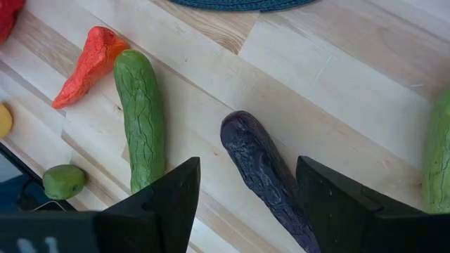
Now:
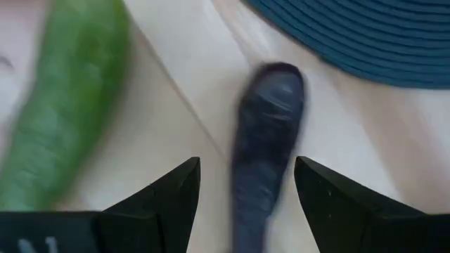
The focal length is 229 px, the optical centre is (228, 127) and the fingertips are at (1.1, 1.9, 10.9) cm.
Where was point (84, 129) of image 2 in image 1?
[151, 123]
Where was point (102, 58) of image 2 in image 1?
[140, 84]
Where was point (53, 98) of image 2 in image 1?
[131, 112]
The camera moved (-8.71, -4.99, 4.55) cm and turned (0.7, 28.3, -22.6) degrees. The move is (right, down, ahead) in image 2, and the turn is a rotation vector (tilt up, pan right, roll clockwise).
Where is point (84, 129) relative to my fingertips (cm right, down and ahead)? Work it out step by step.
In image 1: (151, 123)
Lens distortion: small
Corrected for the turn = (151, 123) rotated by (-0.7, -28.3, 22.6) degrees = (-1, 57)
Disparity in x = -1 - 84 = -85 px
Pixels from centre = -1 - 228 = -229 px
Depth = (focal length * move right - pixels from centre * move ahead) / disparity = (229 * (-8.71) - (-229) * 4.55) / (-85) = (-1994.59 - (-1041.95)) / (-85) = -952.64 / (-85) = 11.2 cm
Right of the camera = (x - centre x) * depth / focal length = (84 - 228) * 11.2 / 229 = -7.0 cm
Down from the camera = (y - centre y) * depth / focal length = (129 - 127) * 11.2 / 229 = 0.1 cm
Offset = (right, down, depth) - fingertips = (-7.0, 0.1, 11.2) - (1.1, 1.9, 10.9) = (-8.1, -1.8, 0.3) cm
Between the fingers? no
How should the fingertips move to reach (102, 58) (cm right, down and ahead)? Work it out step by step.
In image 1: (140, 84)
Lens distortion: small
Corrected for the turn = (140, 84) rotated by (-0.7, -28.3, 22.6) degrees = (5, 1)
Disparity in x = 5 - 102 = -97 px
Pixels from centre = 5 - 228 = -223 px
Depth = (focal length * move right - pixels from centre * move ahead) / disparity = (229 * (-8.71) - (-223) * 4.55) / (-97) = (-1994.59 - (-1014.65)) / (-97) = -979.94 / (-97) = 10.1 cm
Right of the camera = (x - centre x) * depth / focal length = (102 - 228) * 10.1 / 229 = -5.6 cm
Down from the camera = (y - centre y) * depth / focal length = (58 - 127) * 10.1 / 229 = -3.0 cm
Offset = (right, down, depth) - fingertips = (-5.6, -3.0, 10.1) - (1.1, 1.9, 10.9) = (-6.7, -4.9, -0.8) cm
Between the fingers? no
